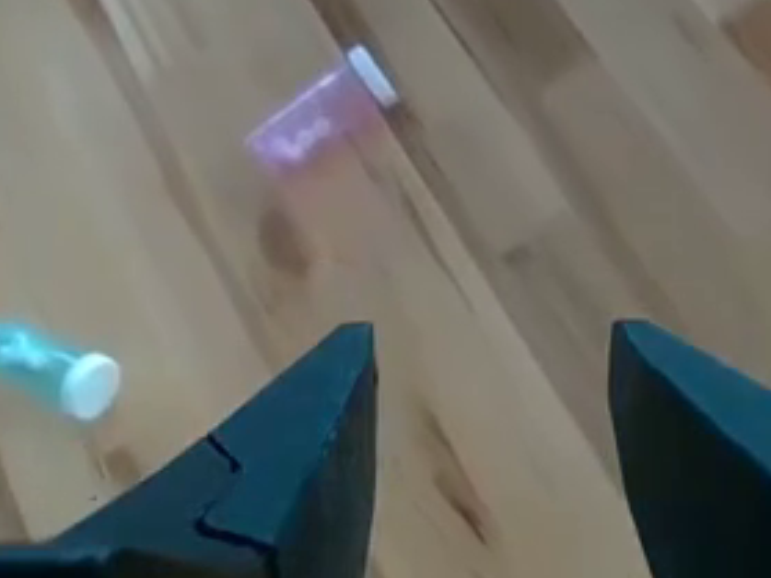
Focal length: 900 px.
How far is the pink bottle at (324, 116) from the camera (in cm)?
38.7
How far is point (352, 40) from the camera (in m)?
0.40
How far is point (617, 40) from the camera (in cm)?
36.5
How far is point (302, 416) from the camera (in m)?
0.08
